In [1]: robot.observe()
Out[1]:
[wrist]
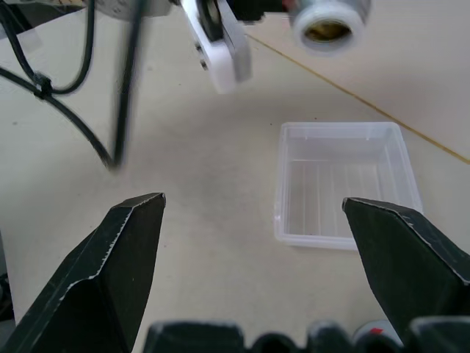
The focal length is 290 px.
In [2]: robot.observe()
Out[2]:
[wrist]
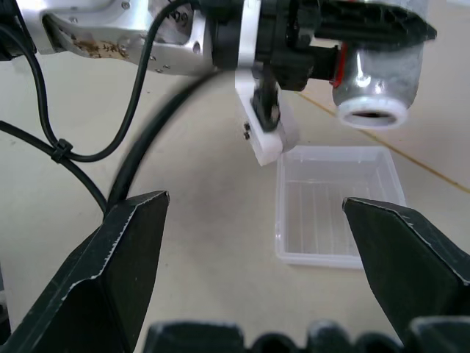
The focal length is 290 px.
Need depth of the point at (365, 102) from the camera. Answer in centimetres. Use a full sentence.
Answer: Seen from the camera, the point at (365, 102) lies at a depth of 15.6 centimetres.
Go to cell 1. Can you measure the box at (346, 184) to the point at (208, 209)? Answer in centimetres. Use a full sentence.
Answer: Going straight from the box at (346, 184) to the point at (208, 209) covers 12.5 centimetres.
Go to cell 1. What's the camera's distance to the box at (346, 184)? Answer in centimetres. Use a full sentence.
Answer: The box at (346, 184) has a depth from the camera of 25.8 centimetres.
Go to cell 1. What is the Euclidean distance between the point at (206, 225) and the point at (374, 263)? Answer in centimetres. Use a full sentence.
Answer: The distance separating the point at (206, 225) and the point at (374, 263) is roughly 17.9 centimetres.
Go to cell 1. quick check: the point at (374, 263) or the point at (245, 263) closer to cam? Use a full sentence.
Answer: Comparing how far the point at (374, 263) and the point at (245, 263) are from the camera, the nearer is the point at (374, 263).
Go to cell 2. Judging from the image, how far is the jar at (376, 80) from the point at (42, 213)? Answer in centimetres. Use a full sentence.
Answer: The point at (42, 213) lies at a distance from the jar at (376, 80) of about 32.5 centimetres.
